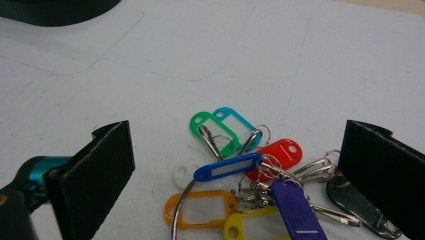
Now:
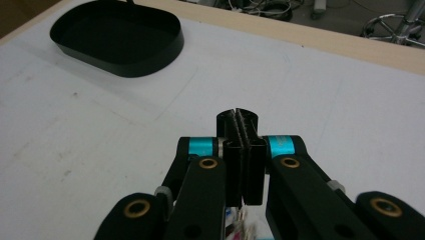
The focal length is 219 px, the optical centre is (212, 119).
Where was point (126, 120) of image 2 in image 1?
[46, 72]
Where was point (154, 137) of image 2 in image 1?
[86, 87]
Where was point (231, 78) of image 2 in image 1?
[185, 20]
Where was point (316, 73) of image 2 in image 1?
[282, 11]
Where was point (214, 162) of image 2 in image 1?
on the gripper
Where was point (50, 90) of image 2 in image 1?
out of view
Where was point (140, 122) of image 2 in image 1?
[67, 73]
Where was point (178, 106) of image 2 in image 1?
[120, 52]
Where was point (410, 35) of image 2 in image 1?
hidden
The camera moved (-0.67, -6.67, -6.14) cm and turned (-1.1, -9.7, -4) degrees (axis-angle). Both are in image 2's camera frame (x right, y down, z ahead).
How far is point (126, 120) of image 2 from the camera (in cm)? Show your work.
Same point in image 1: (46, 72)
Lens distortion: small
Without the rotation = (46, 72) rotated by (1.1, 9.7, 4) degrees = (101, 63)
Parallax in y = 63 - 120 = -57 px
Pixels from centre = 63 - 119 = -56 px
Depth = (focal length * move down - pixels from centre * move ahead) / parallax = (219 * (-6.67) - (-56) * (-6.14)) / (-57) = (-1460.73 - 343.84) / (-57) = -1804.57 / (-57) = 31.7 cm
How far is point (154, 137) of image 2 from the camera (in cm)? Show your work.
Same point in image 1: (86, 87)
Lens distortion: small
Without the rotation = (86, 87) rotated by (1.1, 9.7, 4) degrees = (133, 78)
Parallax in y = 78 - 137 = -59 px
Pixels from centre = 78 - 119 = -41 px
Depth = (focal length * move down - pixels from centre * move ahead) / parallax = (219 * (-6.67) - (-41) * (-6.14)) / (-59) = (-1460.73 - 251.74) / (-59) = -1712.47 / (-59) = 29.0 cm
